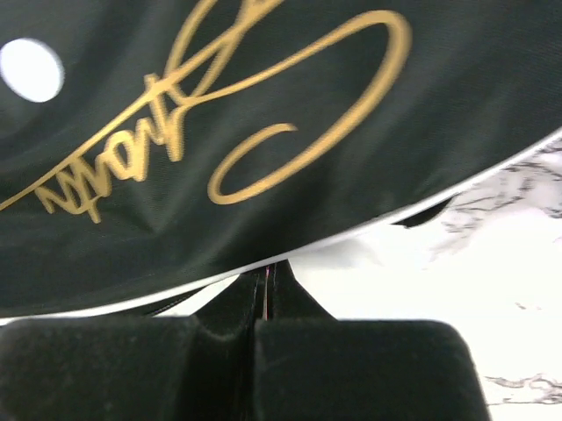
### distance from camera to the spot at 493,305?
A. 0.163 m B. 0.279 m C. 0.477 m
A

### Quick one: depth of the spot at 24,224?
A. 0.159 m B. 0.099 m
A

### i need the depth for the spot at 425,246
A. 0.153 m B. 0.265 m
A

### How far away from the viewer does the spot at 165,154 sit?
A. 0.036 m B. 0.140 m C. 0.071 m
B

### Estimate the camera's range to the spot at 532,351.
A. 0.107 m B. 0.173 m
B

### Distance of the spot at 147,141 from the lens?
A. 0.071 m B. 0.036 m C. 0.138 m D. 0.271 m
C

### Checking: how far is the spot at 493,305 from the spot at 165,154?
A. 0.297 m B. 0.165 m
B

